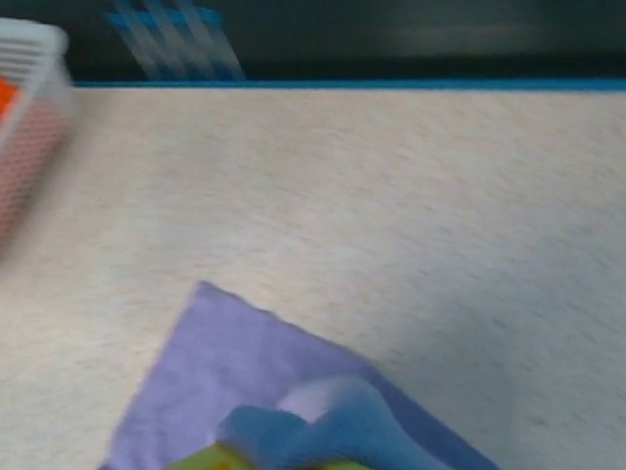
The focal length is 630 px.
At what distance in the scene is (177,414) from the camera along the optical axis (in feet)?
1.706

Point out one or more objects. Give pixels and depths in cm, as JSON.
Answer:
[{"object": "bench", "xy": [464, 214], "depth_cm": 53.5}, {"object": "basket", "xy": [15, 158], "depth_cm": 63.0}]

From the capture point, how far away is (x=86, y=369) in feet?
1.851

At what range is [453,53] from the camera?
0.583 m

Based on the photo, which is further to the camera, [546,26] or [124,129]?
[124,129]

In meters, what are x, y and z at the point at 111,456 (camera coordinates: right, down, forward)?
(-0.170, 0.187, 0.517)

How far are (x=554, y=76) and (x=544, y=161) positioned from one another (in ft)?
0.303

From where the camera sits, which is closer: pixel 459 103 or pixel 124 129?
pixel 459 103

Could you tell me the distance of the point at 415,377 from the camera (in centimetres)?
48.3

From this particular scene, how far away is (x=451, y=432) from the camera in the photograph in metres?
0.458

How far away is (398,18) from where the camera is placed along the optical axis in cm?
56.0

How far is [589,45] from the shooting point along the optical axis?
538mm

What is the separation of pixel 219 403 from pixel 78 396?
0.465 feet

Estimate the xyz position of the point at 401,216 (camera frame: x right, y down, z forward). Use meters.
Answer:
(0.074, -0.016, 0.550)

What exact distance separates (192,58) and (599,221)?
0.433 m

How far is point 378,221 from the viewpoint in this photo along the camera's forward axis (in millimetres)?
554

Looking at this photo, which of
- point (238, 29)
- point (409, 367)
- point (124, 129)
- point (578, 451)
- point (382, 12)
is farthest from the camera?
point (124, 129)

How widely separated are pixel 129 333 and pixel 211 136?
22.2 centimetres
